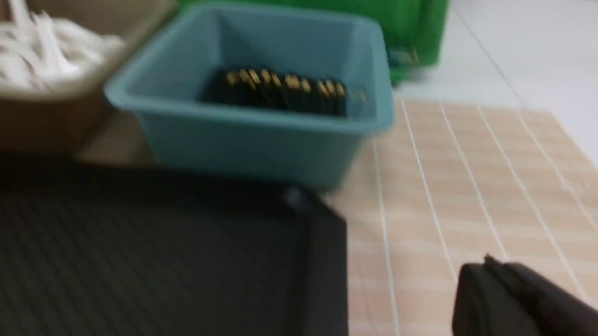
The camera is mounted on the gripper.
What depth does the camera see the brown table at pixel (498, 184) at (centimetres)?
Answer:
~46 centimetres
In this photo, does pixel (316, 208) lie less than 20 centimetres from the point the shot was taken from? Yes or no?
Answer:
no
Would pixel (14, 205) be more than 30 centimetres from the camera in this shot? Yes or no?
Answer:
yes
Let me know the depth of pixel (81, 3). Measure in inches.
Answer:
~25 inches
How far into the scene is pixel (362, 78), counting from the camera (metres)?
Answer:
~0.52 metres
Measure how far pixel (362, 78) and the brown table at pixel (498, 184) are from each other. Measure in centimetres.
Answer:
~18 centimetres
